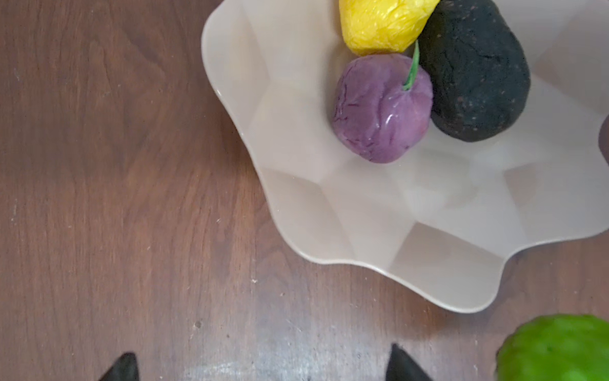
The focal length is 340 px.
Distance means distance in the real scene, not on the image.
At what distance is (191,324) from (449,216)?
0.176 metres

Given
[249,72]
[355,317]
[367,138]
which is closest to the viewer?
[249,72]

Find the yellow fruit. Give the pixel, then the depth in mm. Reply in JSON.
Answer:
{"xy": [387, 4], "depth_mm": 197}

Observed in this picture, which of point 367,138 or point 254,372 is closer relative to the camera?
point 367,138

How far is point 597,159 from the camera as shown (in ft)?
0.735

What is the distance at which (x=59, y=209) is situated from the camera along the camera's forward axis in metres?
0.198

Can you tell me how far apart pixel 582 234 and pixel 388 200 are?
102 millimetres

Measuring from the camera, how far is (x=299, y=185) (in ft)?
0.612

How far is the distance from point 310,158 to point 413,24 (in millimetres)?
94

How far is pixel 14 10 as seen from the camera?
7.38 inches

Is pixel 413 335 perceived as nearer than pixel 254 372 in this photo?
No

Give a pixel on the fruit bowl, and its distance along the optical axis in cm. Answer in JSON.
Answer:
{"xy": [446, 223], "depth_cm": 22.8}

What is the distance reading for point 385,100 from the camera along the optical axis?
7.52 inches

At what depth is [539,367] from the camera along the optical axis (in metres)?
0.172

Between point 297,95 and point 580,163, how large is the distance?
0.173m

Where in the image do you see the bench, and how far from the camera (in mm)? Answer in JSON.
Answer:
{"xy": [48, 117], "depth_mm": 195}

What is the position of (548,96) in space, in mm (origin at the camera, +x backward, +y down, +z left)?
(-242, -58, -158)

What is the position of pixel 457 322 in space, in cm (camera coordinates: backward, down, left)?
(-26.4, 8.7, -10.6)

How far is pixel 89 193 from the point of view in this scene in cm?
20.2

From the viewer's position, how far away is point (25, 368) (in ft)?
0.646
